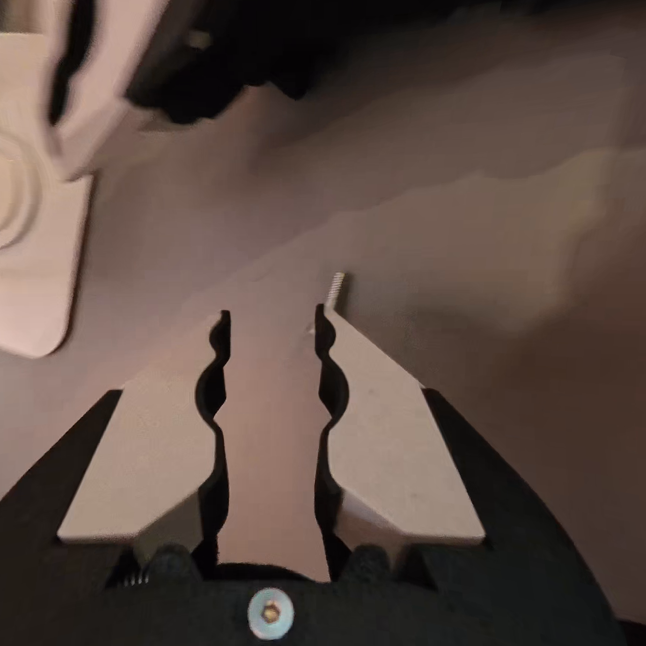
Say the depth of the spot at pixel (562, 367). approximately 20.6 centimeters
Say the depth of the spot at pixel (85, 147). approximately 15.7 centimeters
Say the depth of the spot at pixel (466, 511). approximately 6.7 centimeters
Say the depth of the spot at pixel (218, 75). approximately 15.5 centimeters
Say the depth of the spot at pixel (386, 274). approximately 22.0 centimeters
Say the depth of the spot at pixel (511, 187). approximately 21.3 centimeters
What is the true 3D distance from the spot at pixel (218, 75) to the spot at pixel (466, 511)? approximately 17.2 centimeters
Quick one: depth of the spot at pixel (616, 169)? approximately 20.6 centimeters
